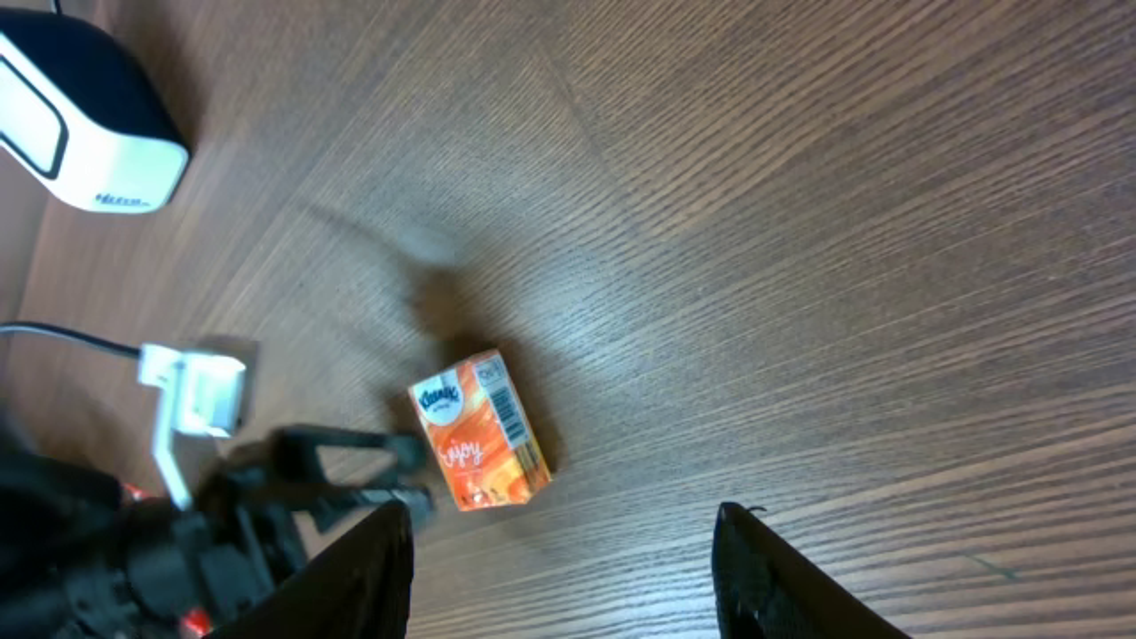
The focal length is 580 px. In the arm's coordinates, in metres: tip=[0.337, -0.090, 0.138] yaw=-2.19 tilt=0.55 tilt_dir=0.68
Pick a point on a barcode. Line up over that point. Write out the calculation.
Barcode: pixel (503, 396)
Spot straight below the gripper: (763, 315)
Offset right in the image ≈ -0.118 m
Offset up in the image ≈ -0.057 m
Image right, in the arm's axes = (cos(yaw), sin(yaw)) = (cos(-2.19), sin(-2.19)) = (-0.580, -0.814)
Image up, in the arm's axes = (-sin(yaw), cos(yaw)) = (0.814, -0.580)
Move = offset right × image right + offset up × image up = -0.118 × (-0.580, -0.814) + (-0.057) × (0.814, -0.580) = (0.022, 0.129) m
Target = tip + move = (0.337, -0.090) + (0.022, 0.129) = (0.359, 0.039) m
Distance to move = √(0.022² + 0.129²) = 0.131 m
Already lined up (within 0.02 m)? 0.131 ≥ 0.02, so no
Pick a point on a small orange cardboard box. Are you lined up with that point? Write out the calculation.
Small orange cardboard box: pixel (467, 405)
Spot straight below the gripper: (763, 315)
Offset right in the image ≈ -0.130 m
Offset up in the image ≈ -0.061 m
Image right, in the arm's axes = (cos(yaw), sin(yaw)) = (cos(-2.19), sin(-2.19)) = (-0.580, -0.814)
Image up, in the arm's axes = (-sin(yaw), cos(yaw)) = (0.814, -0.580)
Move = offset right × image right + offset up × image up = -0.130 × (-0.580, -0.814) + (-0.061) × (0.814, -0.580) = (0.026, 0.141) m
Target = tip + move = (0.337, -0.090) + (0.026, 0.141) = (0.363, 0.051) m
Distance to move = √(0.026² + 0.141²) = 0.143 m
Lined up (within 0.02 m)? 0.143 ≥ 0.02, so no
